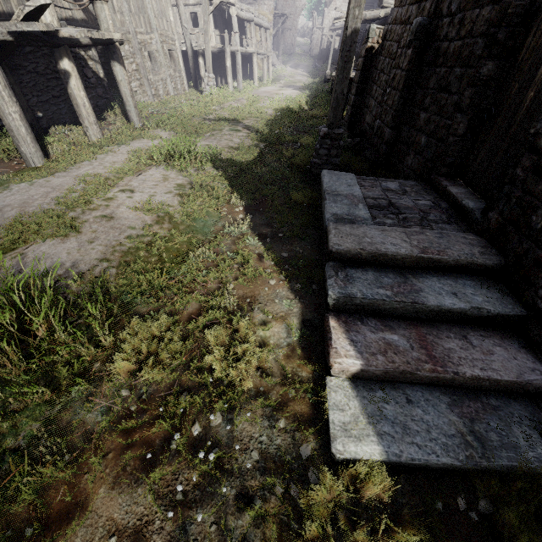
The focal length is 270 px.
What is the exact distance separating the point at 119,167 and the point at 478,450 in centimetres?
814

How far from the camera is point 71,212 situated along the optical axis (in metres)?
4.91

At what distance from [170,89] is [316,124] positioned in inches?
376

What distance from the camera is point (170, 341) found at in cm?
317

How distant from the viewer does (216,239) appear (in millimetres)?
4629

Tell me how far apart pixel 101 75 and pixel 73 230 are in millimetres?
10476

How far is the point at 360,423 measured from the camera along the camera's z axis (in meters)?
2.51

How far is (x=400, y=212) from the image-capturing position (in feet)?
15.4

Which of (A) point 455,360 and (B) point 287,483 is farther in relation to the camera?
(A) point 455,360

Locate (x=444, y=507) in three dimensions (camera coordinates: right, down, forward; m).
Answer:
(1.44, 1.97, 2.26)

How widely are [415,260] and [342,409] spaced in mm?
2225

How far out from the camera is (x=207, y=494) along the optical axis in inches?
87.8

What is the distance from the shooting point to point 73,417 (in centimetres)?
259

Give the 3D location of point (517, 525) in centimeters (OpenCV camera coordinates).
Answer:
(196, 203, 216)

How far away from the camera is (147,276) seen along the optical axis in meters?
3.76

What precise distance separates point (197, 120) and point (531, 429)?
12715mm

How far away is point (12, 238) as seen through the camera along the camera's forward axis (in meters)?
4.17

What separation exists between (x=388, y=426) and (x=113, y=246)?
426 cm

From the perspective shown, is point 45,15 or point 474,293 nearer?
point 474,293

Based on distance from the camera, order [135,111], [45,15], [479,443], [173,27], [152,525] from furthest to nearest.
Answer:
[173,27] → [135,111] → [45,15] → [479,443] → [152,525]

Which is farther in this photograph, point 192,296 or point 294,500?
point 192,296

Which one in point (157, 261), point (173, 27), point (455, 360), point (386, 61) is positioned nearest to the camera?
point (455, 360)

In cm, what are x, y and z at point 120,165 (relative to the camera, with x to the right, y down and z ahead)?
(-374, -262, 673)
